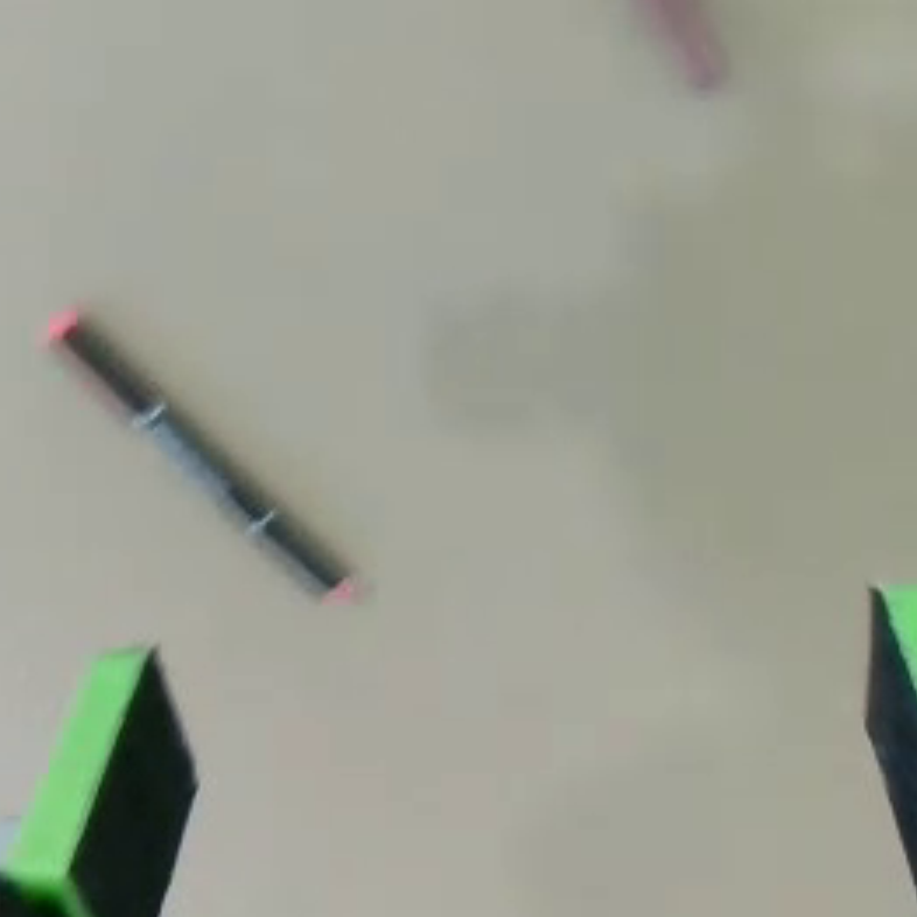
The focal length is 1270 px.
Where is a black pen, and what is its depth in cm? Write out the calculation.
Location: (197, 460)
Edges: (55, 318), (347, 601)
Size in pixels = sqrt((347 - 55)**2 + (601 - 318)**2) = 407 px
True size ~ 14.1 cm
Depth = focal length * true size / size in pixels = 1270 * 14.1 / 407 = 44.0 cm
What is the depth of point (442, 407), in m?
0.406
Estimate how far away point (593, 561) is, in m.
0.401
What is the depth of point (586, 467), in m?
0.397
